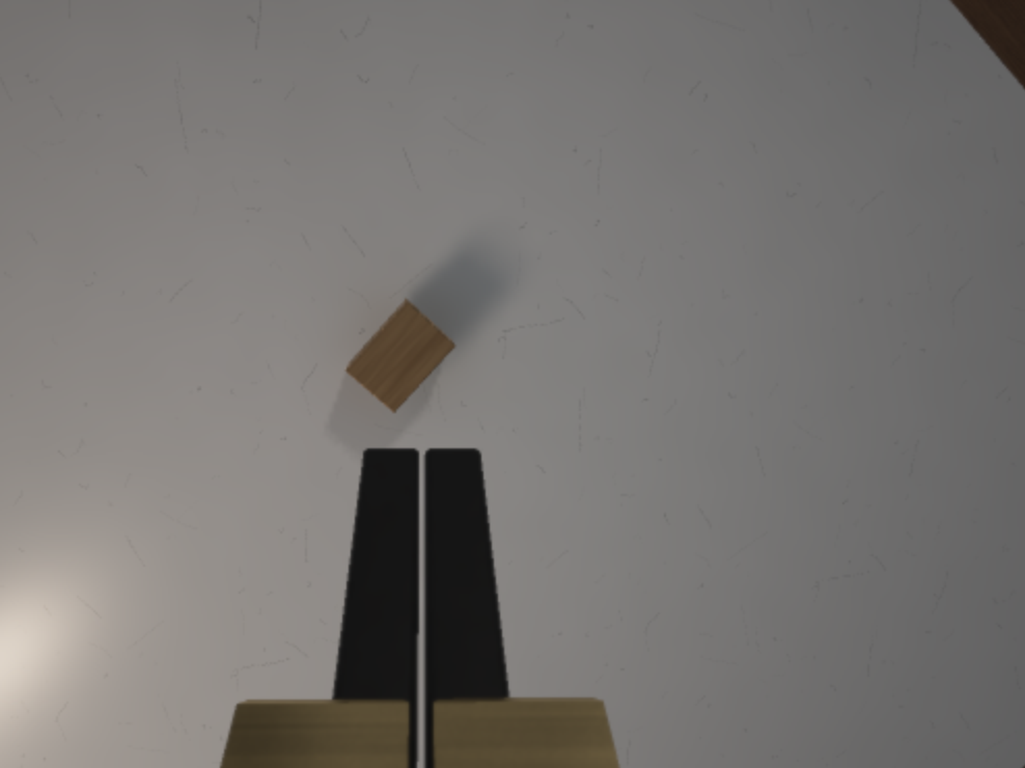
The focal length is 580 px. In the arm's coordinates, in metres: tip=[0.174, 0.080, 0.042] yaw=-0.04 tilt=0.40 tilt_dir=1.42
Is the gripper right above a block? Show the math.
Block: pixel (399, 355)
Where the gripper would land: (411, 393)
Error right in the image ≈ -0.004 m
Error up in the image ≈ 0.013 m
Image right, in the arm's axes = (cos(yaw), sin(yaw)) = (cos(-0.04), sin(-0.04)) = (0.999, -0.040)
Image up, in the arm's axes = (-sin(yaw), cos(yaw)) = (0.040, 0.999)
Move = error right × image right + error up × image up = -0.004 × (0.999, -0.040) + 0.013 × (0.040, 0.999) = (-0.003, 0.013) m
Goal = tip + move = (0.174, 0.080) + (-0.003, 0.013) = (0.171, 0.093) m
Distance to move = √((-0.003)² + 0.013²) = 0.013 m
Lined up (within 0.02 m)? 0.013 < 0.02, so yes
